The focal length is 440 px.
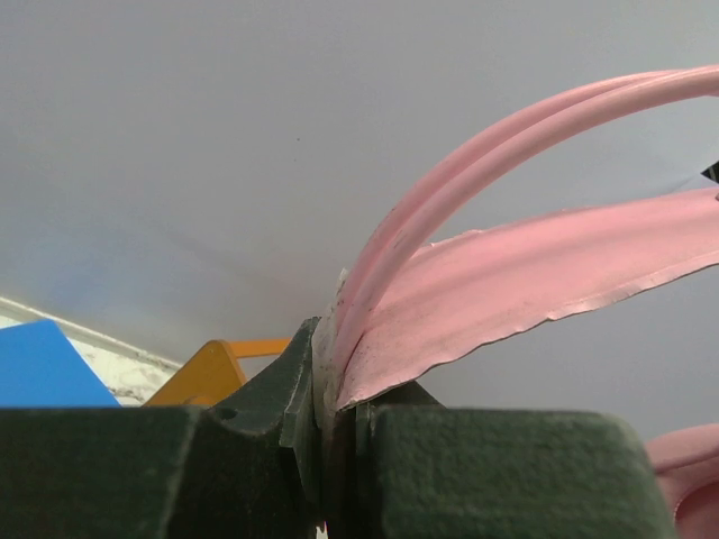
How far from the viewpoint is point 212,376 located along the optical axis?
498 mm

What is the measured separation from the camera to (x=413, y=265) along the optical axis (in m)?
0.110

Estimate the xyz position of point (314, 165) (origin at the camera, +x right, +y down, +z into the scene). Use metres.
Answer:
(-0.069, -0.154, 0.620)

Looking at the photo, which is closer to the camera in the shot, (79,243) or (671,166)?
(79,243)

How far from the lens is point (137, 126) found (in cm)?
54.4

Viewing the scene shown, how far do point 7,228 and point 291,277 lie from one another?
40.6cm

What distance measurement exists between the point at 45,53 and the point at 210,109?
6.95 inches

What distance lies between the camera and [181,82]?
0.519 metres

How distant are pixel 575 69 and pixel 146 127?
1.896ft

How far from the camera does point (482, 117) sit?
0.624 metres

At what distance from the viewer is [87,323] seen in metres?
0.737

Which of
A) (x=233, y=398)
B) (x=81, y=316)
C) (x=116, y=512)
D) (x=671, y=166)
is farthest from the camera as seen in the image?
(x=671, y=166)

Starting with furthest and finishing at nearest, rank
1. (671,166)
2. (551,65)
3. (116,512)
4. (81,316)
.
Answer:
(671,166) > (81,316) > (551,65) > (116,512)

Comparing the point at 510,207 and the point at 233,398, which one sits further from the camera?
the point at 510,207

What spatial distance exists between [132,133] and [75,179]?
106mm

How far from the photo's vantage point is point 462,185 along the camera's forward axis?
9.3 centimetres

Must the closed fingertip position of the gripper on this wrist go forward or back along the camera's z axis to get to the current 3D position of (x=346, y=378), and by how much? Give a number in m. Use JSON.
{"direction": "back", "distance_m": 0.057}

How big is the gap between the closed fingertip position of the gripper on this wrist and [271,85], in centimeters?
47.7

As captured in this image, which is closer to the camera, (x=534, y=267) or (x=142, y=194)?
(x=534, y=267)

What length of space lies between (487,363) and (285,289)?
0.485 m

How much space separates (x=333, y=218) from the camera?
68.7 centimetres

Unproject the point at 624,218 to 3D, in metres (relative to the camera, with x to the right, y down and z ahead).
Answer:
(0.057, -0.012, 0.095)

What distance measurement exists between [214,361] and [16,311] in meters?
0.410

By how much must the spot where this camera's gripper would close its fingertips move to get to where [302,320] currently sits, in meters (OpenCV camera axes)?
(-0.107, 0.067, 0.682)

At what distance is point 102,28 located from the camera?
1.546ft

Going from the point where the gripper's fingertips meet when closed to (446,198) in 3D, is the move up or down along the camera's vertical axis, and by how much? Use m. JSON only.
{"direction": "up", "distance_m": 0.035}

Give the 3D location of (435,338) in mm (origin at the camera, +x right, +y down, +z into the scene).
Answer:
(15, 13, 89)
